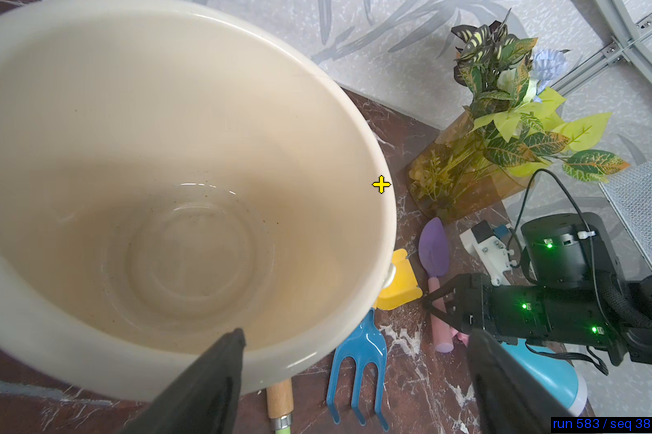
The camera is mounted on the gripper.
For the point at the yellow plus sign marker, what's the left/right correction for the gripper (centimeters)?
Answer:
2.1 cm to the right or so.
